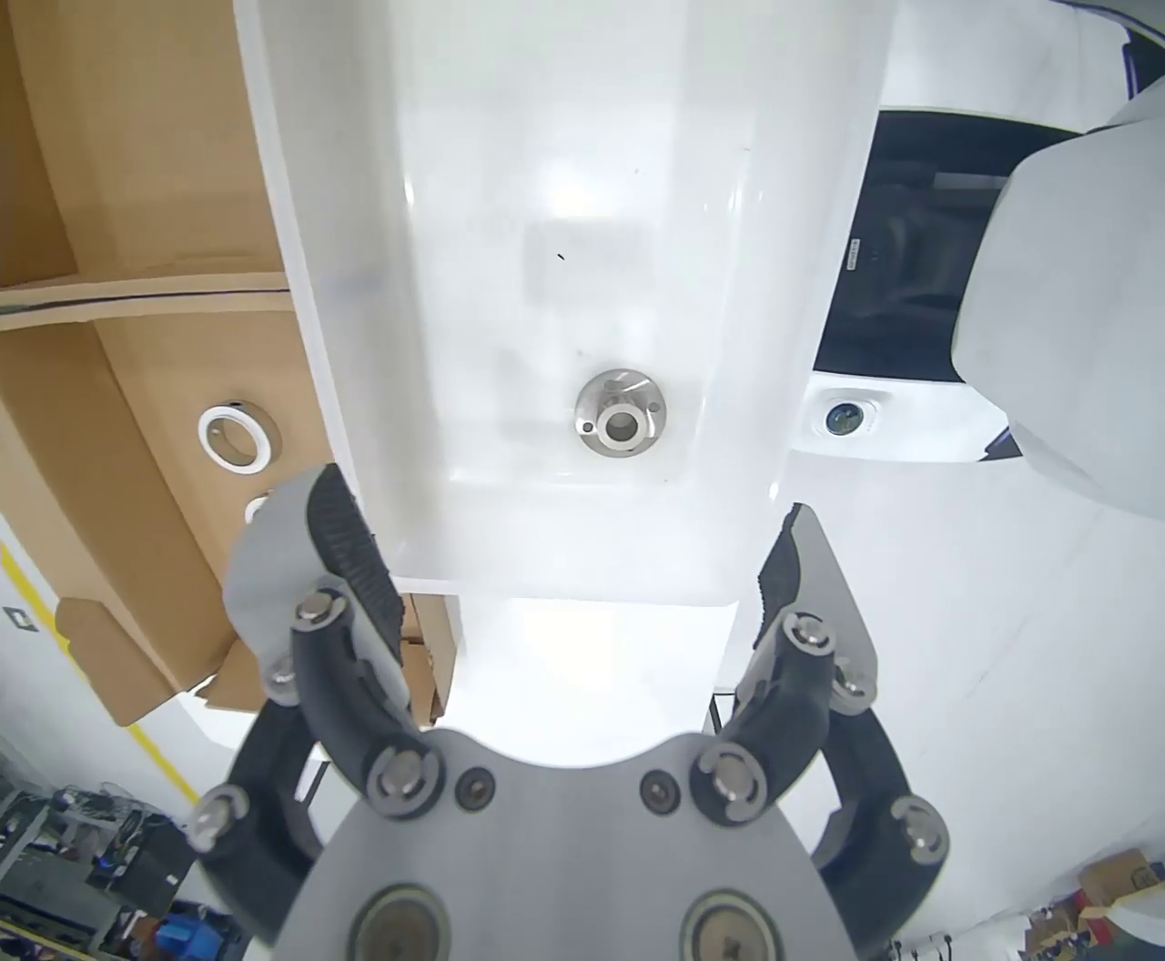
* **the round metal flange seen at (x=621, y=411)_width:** 55 mm
